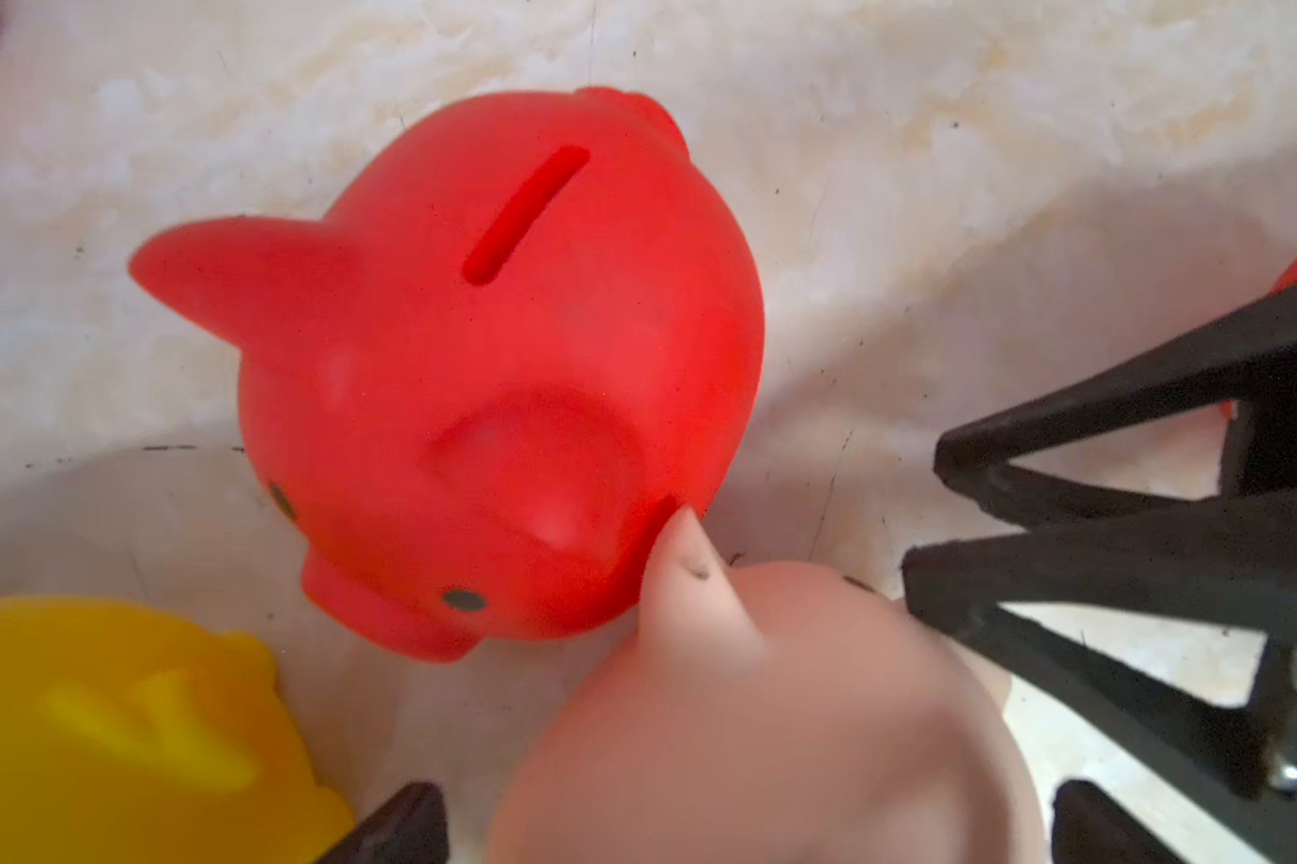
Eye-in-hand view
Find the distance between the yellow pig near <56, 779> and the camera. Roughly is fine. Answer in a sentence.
The camera is 10 cm from the yellow pig near <56, 779>.
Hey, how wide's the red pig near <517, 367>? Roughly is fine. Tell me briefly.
Around 10 cm across.
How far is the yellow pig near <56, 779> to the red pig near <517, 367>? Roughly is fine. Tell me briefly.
Somewhere around 9 cm.
